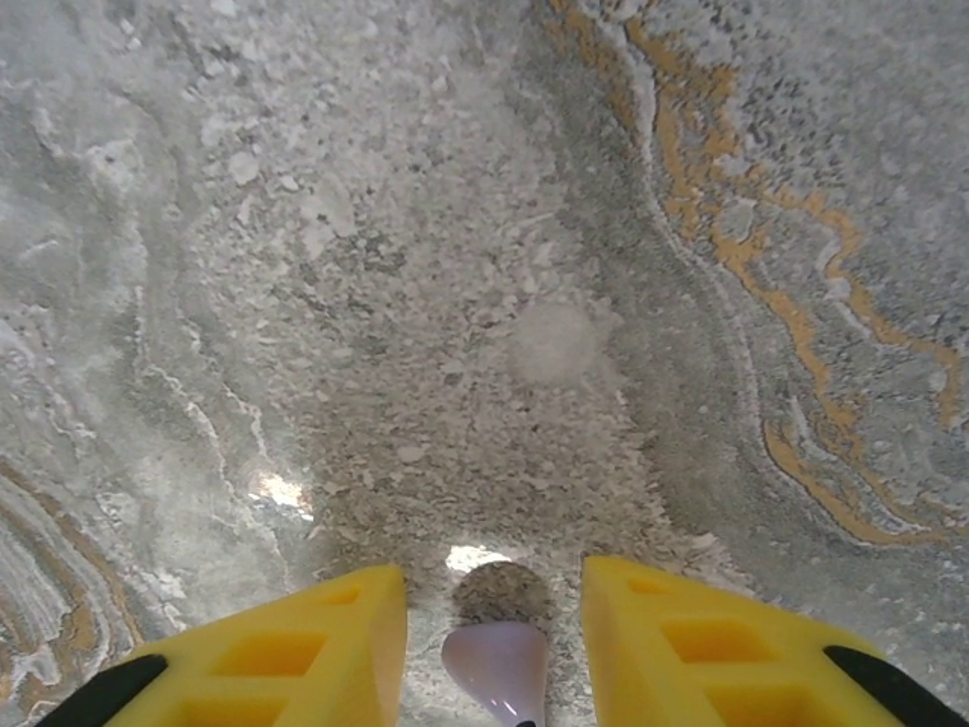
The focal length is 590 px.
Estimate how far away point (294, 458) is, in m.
0.090
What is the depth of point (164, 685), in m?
0.059
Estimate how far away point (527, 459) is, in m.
0.088
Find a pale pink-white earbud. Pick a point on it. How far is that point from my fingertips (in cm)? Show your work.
Where the fingertips would meet: pixel (493, 588), depth ≈ 9.3 cm
Pale pink-white earbud: pixel (495, 662), depth ≈ 8.8 cm
Forward = object depth − fingertip depth = 8.8 − 9.3 = -0.5 cm
Right of the fingertips ≈ 0.0 cm
Down from the fingertips ≈ 0.9 cm
Straight-line distance = √(forward² + right² + down²) = √((-0.5)² + 0.0² + 0.9²) = 1.0 cm
